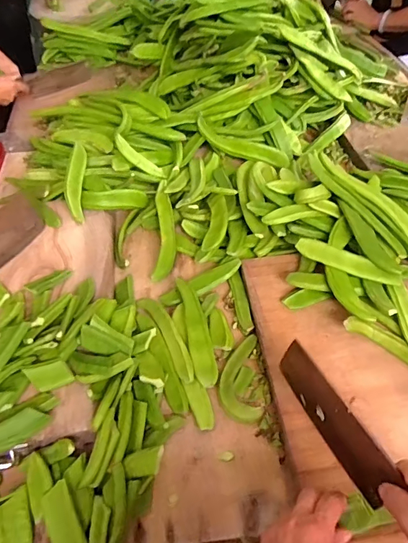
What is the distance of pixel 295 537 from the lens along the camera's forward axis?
0.37m

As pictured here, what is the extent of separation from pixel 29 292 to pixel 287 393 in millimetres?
410

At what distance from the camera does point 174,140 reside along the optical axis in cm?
85.3

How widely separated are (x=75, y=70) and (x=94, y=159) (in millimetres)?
486

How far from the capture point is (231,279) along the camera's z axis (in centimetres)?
68.1

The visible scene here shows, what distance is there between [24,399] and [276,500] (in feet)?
1.08

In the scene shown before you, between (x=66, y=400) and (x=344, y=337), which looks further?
(x=344, y=337)

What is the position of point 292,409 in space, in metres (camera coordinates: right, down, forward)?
(0.111, 0.173, 0.502)

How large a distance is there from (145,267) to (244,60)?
0.51 metres

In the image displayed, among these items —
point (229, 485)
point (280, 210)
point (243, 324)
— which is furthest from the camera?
point (280, 210)

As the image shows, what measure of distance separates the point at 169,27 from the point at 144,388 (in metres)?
1.01

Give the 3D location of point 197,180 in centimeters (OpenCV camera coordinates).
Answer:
(-1.3, -17.5, 76.7)

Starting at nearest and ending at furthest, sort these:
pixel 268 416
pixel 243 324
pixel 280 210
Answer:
pixel 268 416 → pixel 243 324 → pixel 280 210

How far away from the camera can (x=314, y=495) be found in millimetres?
391

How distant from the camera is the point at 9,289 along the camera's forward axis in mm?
629

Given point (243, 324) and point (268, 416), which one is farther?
point (243, 324)

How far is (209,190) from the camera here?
76.1cm

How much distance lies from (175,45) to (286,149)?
19.90 inches

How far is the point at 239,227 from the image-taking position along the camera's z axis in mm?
720

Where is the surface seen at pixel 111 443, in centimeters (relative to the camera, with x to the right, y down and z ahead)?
(-10.8, 20.1, 46.7)

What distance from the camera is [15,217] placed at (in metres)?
0.67

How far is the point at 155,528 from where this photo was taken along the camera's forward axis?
0.45m

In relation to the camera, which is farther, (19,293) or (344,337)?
(19,293)
